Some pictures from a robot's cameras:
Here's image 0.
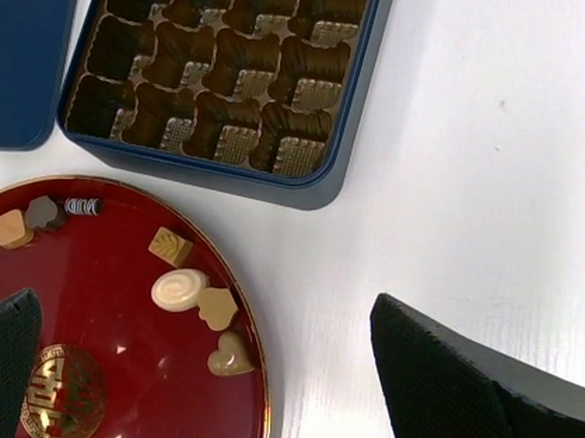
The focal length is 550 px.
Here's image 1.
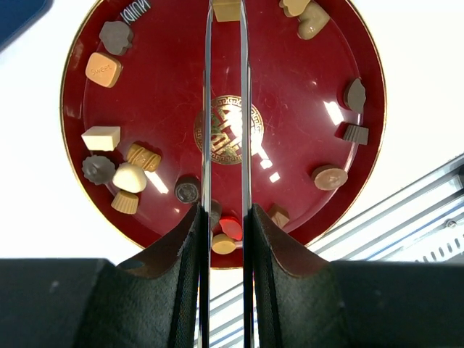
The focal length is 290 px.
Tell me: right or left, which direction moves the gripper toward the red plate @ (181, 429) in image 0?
left

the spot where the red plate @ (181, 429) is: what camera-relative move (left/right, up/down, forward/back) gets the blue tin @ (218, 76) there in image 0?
left: 24 millimetres / down: 229 millimetres / back: 21 millimetres

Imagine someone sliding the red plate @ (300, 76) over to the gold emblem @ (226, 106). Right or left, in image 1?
left

